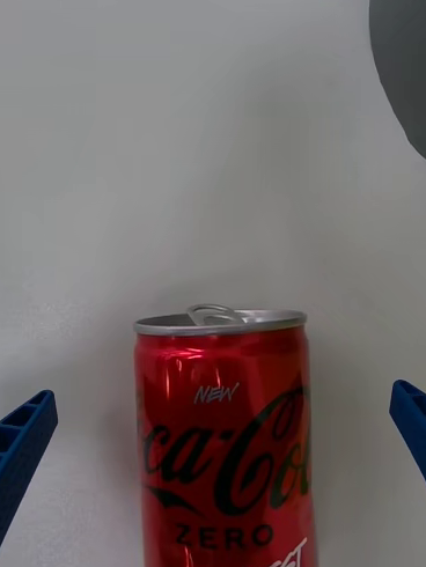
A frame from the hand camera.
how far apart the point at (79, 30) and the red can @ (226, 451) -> 150 mm
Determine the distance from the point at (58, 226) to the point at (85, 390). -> 58 mm
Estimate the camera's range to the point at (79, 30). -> 160 mm
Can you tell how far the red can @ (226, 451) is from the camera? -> 114 mm
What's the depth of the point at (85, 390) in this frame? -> 160 mm
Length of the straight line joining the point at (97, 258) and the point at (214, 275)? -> 42 mm
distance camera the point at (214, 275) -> 166 mm
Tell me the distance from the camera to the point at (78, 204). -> 160 mm
